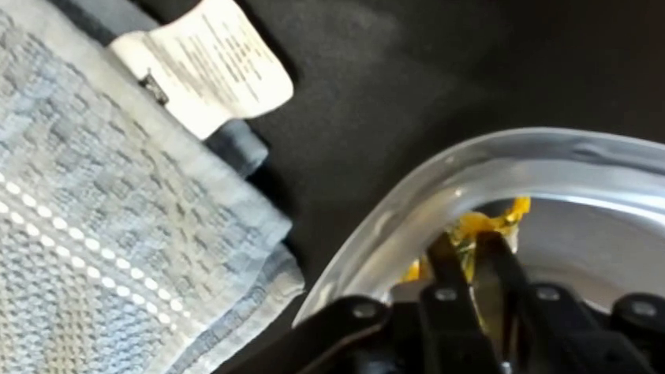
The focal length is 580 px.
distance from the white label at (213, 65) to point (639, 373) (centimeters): 13.0
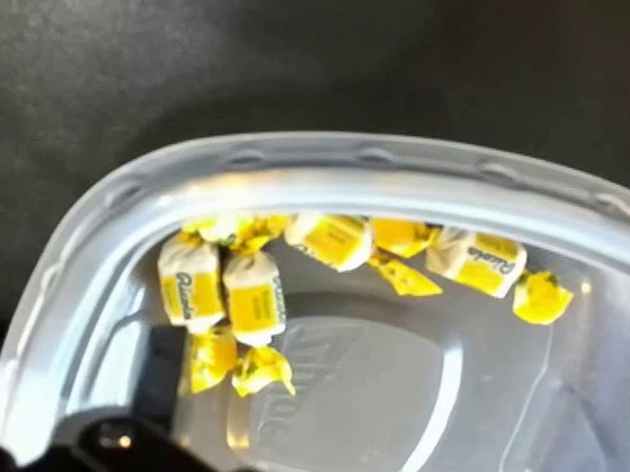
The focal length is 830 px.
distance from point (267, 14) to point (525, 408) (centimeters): 13.2
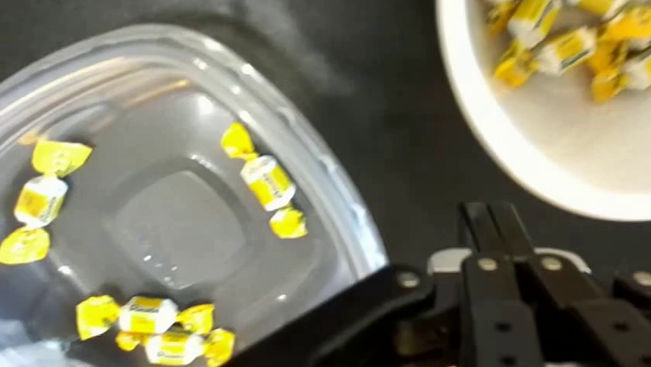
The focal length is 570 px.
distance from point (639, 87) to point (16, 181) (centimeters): 28.5
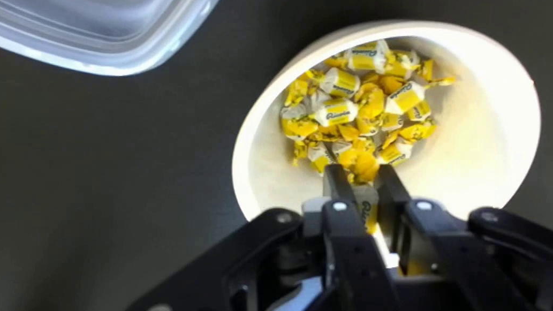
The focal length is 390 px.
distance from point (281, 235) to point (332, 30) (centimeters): 16.9
